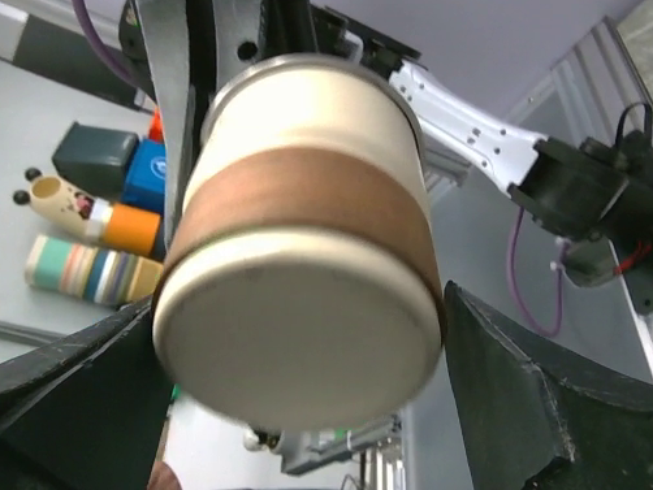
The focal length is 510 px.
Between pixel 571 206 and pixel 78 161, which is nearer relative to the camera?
pixel 571 206

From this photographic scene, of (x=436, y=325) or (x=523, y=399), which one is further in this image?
(x=436, y=325)

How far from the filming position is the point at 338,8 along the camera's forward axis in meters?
0.66

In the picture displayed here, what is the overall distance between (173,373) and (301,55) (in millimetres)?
95

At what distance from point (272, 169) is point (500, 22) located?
0.66 metres

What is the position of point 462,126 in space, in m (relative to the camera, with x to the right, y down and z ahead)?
(0.135, -0.118, 0.503)

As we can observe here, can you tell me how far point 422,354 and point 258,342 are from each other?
34 millimetres

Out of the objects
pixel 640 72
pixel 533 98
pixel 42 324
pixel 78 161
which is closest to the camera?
pixel 640 72

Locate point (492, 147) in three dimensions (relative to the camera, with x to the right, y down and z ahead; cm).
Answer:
(15.9, -9.4, 48.5)

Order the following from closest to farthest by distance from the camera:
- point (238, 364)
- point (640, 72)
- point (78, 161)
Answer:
point (238, 364), point (640, 72), point (78, 161)

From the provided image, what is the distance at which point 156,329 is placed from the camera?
0.11 metres

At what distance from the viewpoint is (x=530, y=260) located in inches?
25.51

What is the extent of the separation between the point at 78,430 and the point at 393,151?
0.298ft

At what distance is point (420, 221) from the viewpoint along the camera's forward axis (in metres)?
0.12

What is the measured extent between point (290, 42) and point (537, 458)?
7.05 inches

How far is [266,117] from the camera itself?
0.13 m

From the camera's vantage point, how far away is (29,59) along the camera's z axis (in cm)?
98.0

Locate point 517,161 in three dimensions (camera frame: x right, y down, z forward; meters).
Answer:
(0.178, -0.078, 0.471)

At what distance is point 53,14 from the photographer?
70.2 cm

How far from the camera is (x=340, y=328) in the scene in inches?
4.10

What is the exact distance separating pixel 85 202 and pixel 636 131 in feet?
7.52

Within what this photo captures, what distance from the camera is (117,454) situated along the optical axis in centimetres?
10.2

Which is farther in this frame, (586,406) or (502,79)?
(502,79)
